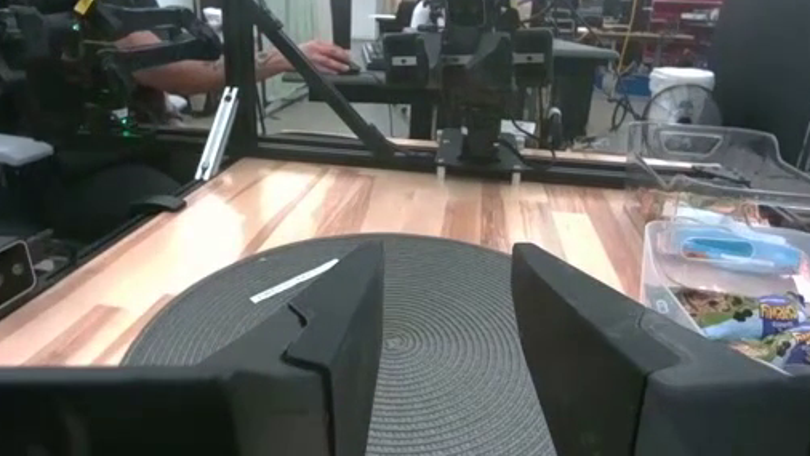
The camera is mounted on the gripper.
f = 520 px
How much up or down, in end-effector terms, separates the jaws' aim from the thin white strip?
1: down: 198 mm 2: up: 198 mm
1: down: 198 mm
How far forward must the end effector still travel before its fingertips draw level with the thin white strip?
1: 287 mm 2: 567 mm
1: 287 mm
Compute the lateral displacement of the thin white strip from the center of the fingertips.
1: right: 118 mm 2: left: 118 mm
2: left: 118 mm
